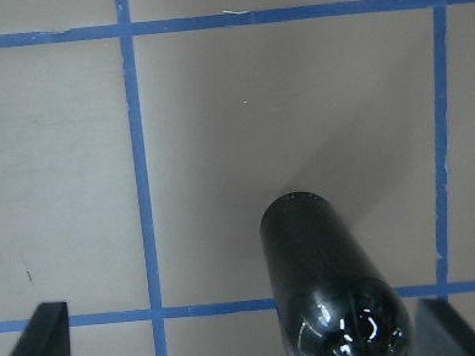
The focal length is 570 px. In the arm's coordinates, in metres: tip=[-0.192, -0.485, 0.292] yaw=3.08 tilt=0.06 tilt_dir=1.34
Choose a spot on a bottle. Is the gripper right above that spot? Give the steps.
Bottle: pixel (332, 306)
Where the gripper would land: (214, 121)
Offset right in the image ≈ 0.060 m
Offset up in the image ≈ -0.072 m
Image right, in the arm's axes = (cos(yaw), sin(yaw)) = (cos(3.08), sin(3.08)) = (-0.998, 0.062)
Image up, in the arm's axes = (-sin(yaw), cos(yaw)) = (-0.062, -0.998)
Move = offset right · image right + offset up · image up = 0.060 · (-0.998, 0.062) + (-0.072) · (-0.062, -0.998) = (-0.055, 0.076) m
New position = tip + move = (-0.192, -0.485) + (-0.055, 0.076) = (-0.247, -0.409) m
Length of the move = √((-0.055)² + 0.076²) = 0.094 m
Lined up (within 0.02 m)? 0.094 ≥ 0.02, so no
